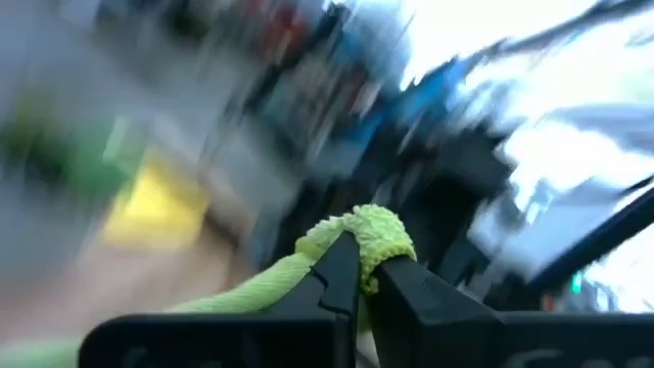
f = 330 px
What's the distance to the spot at pixel [112, 207] from the camera position? In centimetres, please. Answer in a sentence. Answer: In this image, the depth of the spot at pixel [112, 207] is roughly 34.9cm.
Compute the norm of the vector from the spot at pixel [12, 250] to the spot at pixel [201, 295]. In centimetres, please. Answer in a sentence. Answer: The straight-line distance between the spot at pixel [12, 250] and the spot at pixel [201, 295] is 24.3cm.
How far away from the viewer does the spot at pixel [201, 295] sit? In centimetres, please. Answer in a sentence. Answer: The spot at pixel [201, 295] has a depth from the camera of 50.4cm.
how about the spot at pixel [146, 287], is it farther than 90cm from the camera
(Y/N) Answer: N.
Quick sanity check: the spot at pixel [390, 278] more than 10cm out from the camera? (Y/N) Answer: N.
